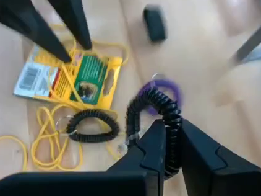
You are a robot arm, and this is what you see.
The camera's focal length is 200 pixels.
I'm curious how long the small black block at x=155, y=22 is. [mm]
52

is the small black block at x=155, y=22 thinner than 10 millimeters across
No

please estimate depth for the small black block at x=155, y=22
[mm]
262

How far is the coil at x=171, y=135 from me, looking through this camera? [mm]
96

